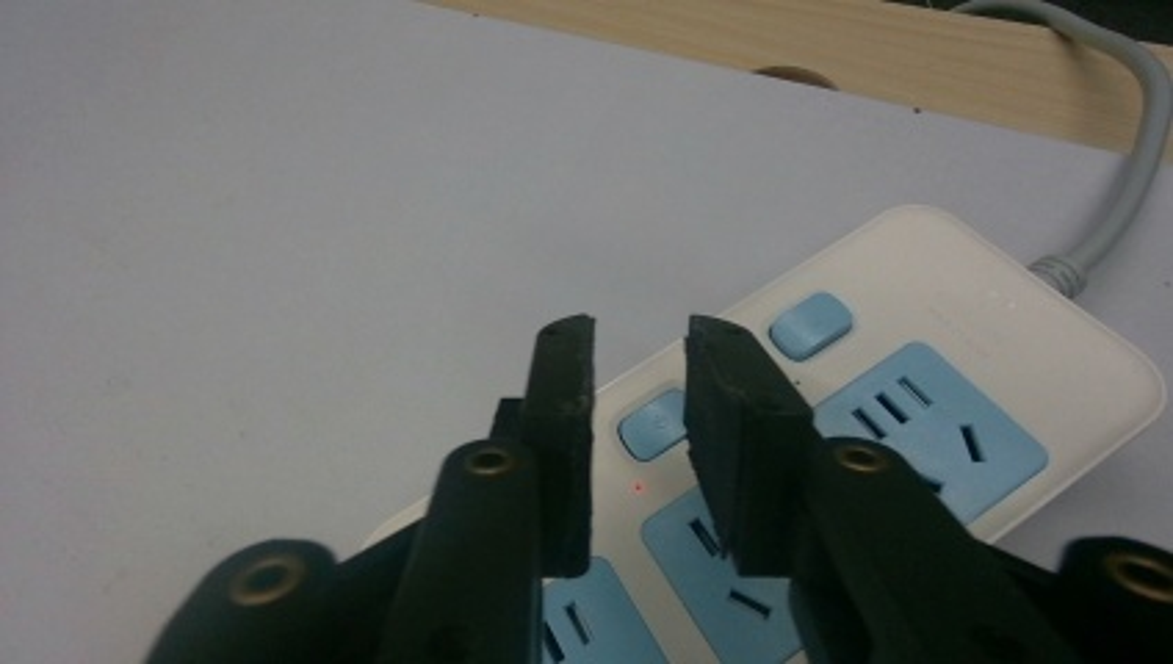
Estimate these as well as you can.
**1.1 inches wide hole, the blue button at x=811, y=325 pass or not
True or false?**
true

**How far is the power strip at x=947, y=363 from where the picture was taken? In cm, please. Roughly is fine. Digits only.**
13

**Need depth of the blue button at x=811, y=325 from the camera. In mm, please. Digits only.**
138

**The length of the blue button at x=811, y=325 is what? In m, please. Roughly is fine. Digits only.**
0.02

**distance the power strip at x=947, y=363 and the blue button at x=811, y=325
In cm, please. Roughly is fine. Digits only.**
3

